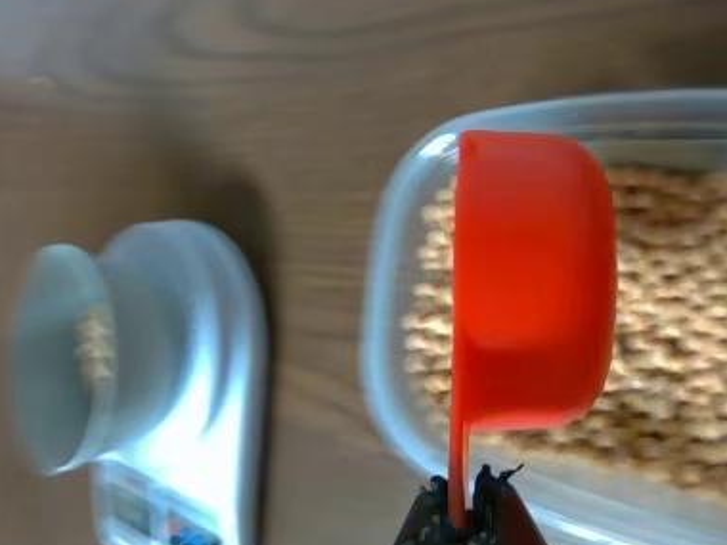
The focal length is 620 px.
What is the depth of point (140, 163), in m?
0.439
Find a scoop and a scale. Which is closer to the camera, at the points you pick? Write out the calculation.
Scoop: at (534, 270), depth ~ 10.6 cm
Scale: at (152, 417), depth ~ 32.6 cm
Comparison: 10.6 < 32.6
Answer: scoop
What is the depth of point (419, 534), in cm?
8.4
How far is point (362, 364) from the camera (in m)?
0.313
